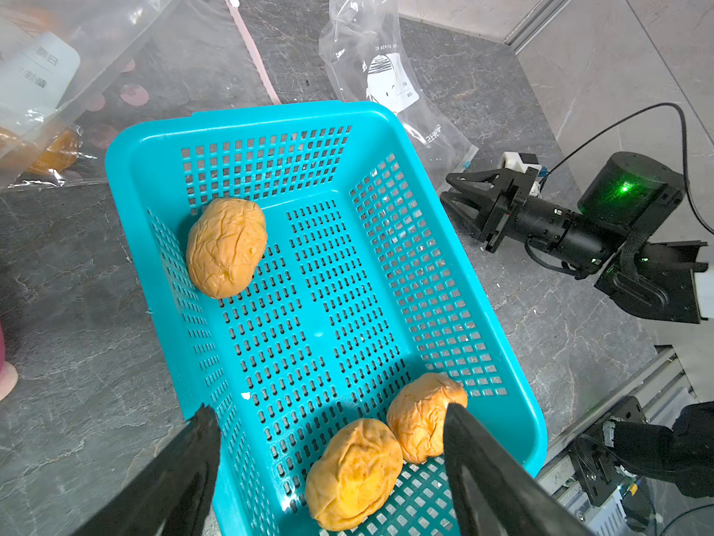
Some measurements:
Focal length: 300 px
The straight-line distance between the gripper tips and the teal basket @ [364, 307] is 10.2 inches.
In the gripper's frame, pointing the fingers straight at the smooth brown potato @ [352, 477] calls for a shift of 0.6 inches right and 6.4 inches down.
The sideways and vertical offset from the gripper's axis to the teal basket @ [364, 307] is 1.5 inches right and 4.8 inches down.
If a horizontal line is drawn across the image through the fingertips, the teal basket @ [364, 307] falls above it.
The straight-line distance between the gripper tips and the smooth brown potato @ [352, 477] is 7.0 inches.
